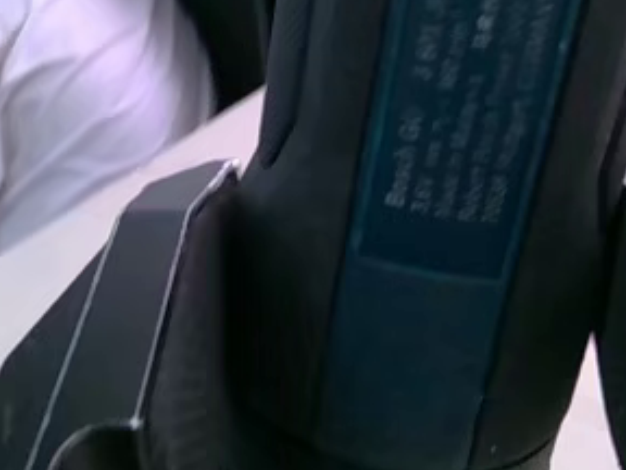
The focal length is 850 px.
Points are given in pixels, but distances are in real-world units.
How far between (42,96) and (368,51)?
3.183ft

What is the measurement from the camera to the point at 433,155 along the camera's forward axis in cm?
6.9

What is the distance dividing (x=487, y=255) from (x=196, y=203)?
2.7cm

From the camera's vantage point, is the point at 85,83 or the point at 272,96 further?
the point at 85,83

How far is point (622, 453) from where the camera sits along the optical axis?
7.9 centimetres

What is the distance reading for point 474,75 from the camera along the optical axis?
0.066m

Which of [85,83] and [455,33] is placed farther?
[85,83]

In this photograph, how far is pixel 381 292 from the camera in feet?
0.249

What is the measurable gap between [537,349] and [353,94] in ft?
0.099

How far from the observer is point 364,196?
0.072 m

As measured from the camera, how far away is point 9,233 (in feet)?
3.375

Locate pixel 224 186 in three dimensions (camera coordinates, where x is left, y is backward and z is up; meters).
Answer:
(0.009, -0.085, 0.005)

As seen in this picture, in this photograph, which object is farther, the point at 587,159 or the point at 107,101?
the point at 107,101

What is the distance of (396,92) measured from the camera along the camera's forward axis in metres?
0.067

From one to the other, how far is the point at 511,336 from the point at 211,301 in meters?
0.028

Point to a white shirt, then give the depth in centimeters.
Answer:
(42, 101), 97.6 centimeters

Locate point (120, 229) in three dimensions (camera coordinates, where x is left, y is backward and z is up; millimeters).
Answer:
(16, -74, 1)

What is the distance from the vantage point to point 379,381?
0.262ft
